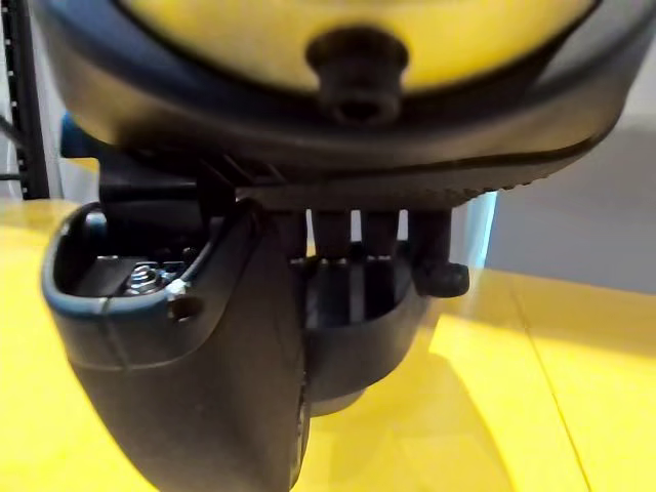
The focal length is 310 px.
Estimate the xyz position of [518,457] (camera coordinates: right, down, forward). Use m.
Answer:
(0.079, 0.089, 0.134)

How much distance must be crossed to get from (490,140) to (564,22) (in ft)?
0.06

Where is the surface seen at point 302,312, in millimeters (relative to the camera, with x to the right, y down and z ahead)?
(-9, 17, 87)

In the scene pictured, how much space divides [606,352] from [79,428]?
1.029 ft

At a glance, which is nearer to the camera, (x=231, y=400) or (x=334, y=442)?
(x=231, y=400)

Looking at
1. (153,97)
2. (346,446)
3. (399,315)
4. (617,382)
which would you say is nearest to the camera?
(153,97)

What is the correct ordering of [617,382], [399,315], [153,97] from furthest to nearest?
[617,382]
[399,315]
[153,97]

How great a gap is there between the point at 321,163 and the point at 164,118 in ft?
0.08

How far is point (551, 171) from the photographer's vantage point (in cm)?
6.4

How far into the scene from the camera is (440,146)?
0.171 feet

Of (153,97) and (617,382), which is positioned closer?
(153,97)

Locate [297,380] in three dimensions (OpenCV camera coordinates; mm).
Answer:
(-8, 30, 70)

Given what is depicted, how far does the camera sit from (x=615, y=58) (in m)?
0.05

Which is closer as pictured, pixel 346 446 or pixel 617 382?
pixel 346 446

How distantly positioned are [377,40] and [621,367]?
0.27 metres

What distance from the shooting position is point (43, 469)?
0.355 ft

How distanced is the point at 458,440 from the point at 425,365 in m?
0.05

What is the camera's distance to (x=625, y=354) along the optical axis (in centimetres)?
22.2

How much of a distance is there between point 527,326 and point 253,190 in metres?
0.26

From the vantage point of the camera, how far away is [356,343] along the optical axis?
0.284ft

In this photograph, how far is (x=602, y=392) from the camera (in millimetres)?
178

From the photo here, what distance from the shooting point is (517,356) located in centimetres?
20.3

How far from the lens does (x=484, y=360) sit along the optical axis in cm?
19.6
